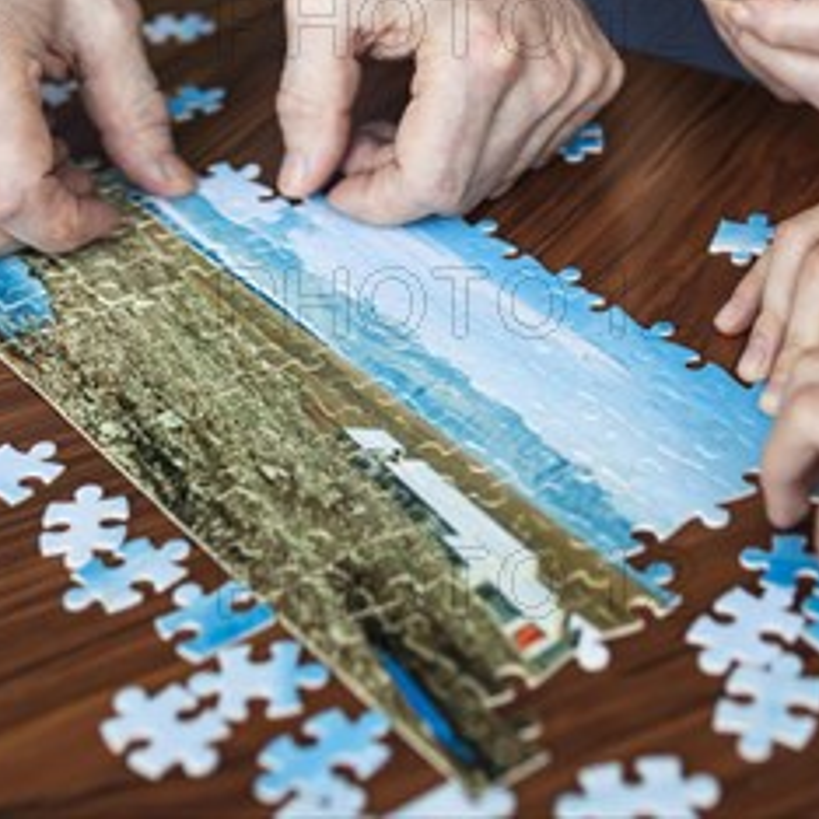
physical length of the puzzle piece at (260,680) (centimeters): 3.7
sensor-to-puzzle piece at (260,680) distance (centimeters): 82.3
